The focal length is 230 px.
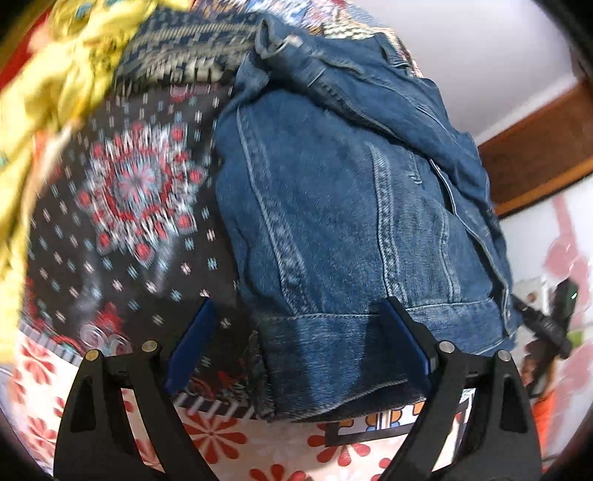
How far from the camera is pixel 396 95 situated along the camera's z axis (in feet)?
0.779

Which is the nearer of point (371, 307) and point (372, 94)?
point (371, 307)

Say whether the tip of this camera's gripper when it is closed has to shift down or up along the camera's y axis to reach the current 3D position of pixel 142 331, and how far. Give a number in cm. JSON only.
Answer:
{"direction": "down", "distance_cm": 2.1}

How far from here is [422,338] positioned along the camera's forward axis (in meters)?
0.074

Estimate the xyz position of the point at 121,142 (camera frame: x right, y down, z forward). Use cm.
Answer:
(-12.8, -7.1, 11.9)

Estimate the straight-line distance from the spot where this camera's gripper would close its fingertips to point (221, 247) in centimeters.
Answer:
5.7

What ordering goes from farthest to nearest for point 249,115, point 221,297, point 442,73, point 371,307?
1. point 442,73
2. point 249,115
3. point 221,297
4. point 371,307

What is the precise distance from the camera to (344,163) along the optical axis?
14.4 centimetres

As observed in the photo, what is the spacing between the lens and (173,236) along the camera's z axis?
0.131m

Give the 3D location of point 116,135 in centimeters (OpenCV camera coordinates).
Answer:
(-13.4, -7.8, 11.8)

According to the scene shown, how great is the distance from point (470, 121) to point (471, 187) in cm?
198.3

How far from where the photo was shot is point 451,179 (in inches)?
10.66

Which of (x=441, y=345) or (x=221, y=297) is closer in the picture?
(x=441, y=345)

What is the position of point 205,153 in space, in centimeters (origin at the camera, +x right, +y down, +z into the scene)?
(-6.7, -6.3, 15.0)

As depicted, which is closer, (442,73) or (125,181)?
(125,181)

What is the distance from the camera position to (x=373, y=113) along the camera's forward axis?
192mm

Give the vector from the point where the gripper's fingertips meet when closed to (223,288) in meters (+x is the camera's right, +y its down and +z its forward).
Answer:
(-0.045, -0.005, 0.003)

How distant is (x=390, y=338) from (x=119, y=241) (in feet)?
0.541

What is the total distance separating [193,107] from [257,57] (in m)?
0.073

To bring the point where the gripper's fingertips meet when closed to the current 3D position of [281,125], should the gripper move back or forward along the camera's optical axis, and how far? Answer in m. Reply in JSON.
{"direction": "forward", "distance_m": 0.021}

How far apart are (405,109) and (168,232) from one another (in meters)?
0.297

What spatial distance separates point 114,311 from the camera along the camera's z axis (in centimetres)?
10.4

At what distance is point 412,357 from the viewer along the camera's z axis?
0.233ft

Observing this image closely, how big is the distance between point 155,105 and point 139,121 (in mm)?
23

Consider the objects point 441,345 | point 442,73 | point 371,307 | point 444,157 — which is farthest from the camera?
point 442,73

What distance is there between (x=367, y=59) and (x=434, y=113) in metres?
0.143

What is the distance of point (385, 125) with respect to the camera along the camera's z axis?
198 millimetres
